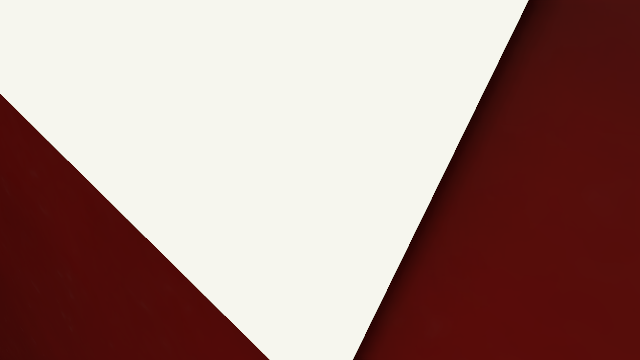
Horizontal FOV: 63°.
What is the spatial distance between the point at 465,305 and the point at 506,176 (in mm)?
75

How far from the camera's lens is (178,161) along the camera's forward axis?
33.9 centimetres

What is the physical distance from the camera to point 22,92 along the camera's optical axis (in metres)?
0.470

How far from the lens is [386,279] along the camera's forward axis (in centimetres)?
26.6

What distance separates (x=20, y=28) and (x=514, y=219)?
0.400m

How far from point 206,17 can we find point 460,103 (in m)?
0.142

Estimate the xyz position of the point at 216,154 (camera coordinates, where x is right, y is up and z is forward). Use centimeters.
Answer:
(-6.0, 1.5, 30.8)

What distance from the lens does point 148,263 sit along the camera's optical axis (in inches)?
19.27

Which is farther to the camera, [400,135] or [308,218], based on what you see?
[308,218]

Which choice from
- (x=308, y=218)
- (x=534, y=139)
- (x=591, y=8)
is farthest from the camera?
(x=308, y=218)

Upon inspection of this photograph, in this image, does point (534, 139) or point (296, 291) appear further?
point (296, 291)

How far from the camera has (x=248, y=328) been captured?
364 millimetres

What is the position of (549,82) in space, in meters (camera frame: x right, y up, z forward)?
(0.083, 0.035, 0.190)

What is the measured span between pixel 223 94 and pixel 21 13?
0.234 m

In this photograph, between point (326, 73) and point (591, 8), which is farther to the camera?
point (326, 73)

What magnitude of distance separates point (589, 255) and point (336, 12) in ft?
0.454

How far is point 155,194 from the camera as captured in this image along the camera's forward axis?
378 millimetres

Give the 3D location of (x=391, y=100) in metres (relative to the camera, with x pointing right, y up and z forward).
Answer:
(0.029, 0.032, 0.212)

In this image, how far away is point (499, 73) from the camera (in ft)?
0.660

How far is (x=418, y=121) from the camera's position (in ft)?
0.679

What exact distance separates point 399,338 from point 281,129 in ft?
0.448

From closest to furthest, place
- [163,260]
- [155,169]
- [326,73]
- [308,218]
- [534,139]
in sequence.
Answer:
[534,139] → [326,73] → [308,218] → [155,169] → [163,260]

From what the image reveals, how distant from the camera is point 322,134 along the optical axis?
24.4 cm
